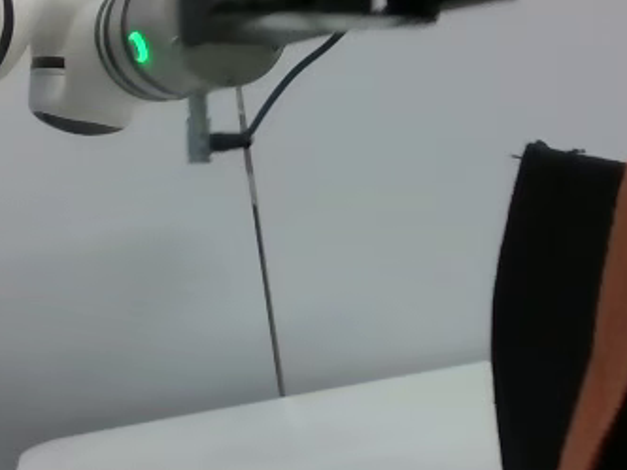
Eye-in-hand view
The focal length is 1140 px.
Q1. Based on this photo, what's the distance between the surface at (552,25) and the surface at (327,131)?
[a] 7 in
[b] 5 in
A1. [a]

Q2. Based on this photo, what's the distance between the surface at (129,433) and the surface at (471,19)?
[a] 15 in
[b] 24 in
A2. [a]

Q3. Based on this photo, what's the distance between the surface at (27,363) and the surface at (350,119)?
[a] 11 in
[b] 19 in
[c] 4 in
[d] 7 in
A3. [a]

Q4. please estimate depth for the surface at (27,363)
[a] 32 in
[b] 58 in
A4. [a]

